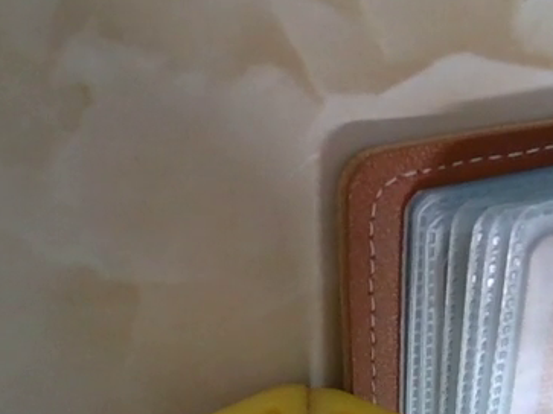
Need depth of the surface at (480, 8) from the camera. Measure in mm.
Roughly 74 millimetres from the viewpoint.
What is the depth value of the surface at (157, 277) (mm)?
Maybe 79 millimetres.
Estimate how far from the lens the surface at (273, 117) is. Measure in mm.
Roughly 73 millimetres from the viewpoint.
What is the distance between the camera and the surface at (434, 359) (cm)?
The surface at (434, 359) sits about 9 centimetres away.
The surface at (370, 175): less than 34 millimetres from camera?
No
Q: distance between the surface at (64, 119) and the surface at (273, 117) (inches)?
Roughly 1 inch in a straight line.
